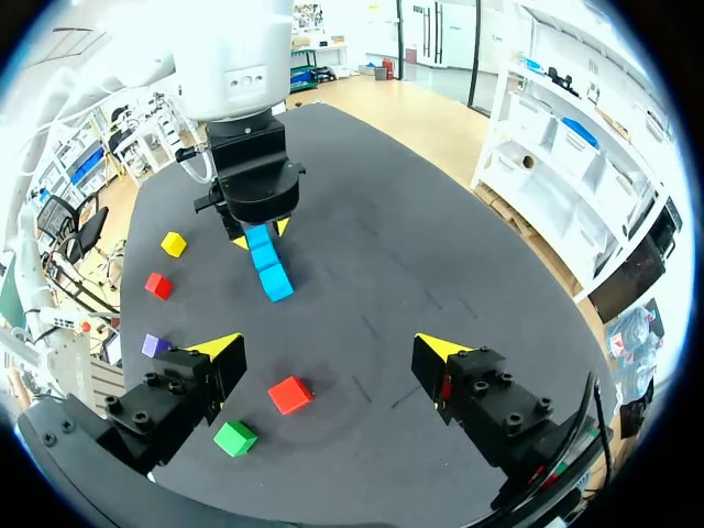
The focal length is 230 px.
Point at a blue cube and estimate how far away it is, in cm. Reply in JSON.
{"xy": [275, 281], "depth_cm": 26.5}
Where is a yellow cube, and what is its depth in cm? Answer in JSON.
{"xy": [174, 242], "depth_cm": 32.4}
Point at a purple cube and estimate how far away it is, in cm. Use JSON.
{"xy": [155, 345], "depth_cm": 21.7}
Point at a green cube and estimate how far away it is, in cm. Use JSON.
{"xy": [235, 439], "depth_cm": 15.9}
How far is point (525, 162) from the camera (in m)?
0.88
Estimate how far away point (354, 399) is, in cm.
20.9
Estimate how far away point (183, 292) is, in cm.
29.8
